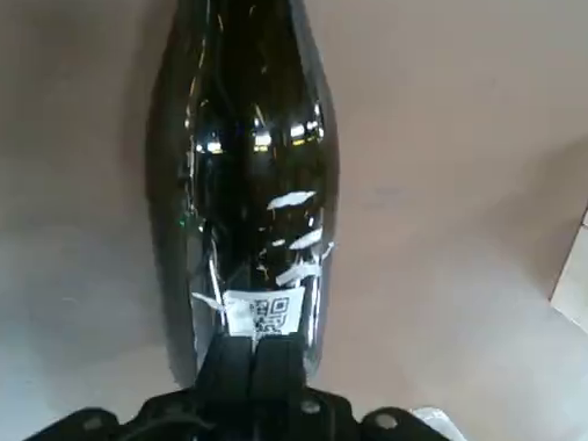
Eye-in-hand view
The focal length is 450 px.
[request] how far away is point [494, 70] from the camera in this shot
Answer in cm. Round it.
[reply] ~28 centimeters
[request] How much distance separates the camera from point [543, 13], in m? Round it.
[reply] ~0.28 meters
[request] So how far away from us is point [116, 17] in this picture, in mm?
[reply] ~184 millimeters
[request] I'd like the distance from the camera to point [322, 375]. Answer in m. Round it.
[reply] ~0.37 meters
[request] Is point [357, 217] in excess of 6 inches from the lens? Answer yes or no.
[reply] Yes
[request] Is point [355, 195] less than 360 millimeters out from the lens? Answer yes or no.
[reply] Yes
